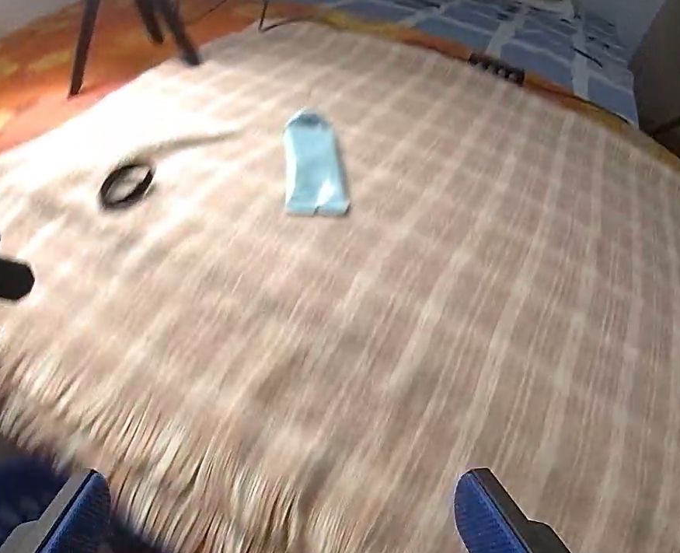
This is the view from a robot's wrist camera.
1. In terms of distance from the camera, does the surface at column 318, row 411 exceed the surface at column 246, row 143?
No
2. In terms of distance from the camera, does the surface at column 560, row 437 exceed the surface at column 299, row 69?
No
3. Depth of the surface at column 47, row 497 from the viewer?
The surface at column 47, row 497 sits about 22.6 cm away.
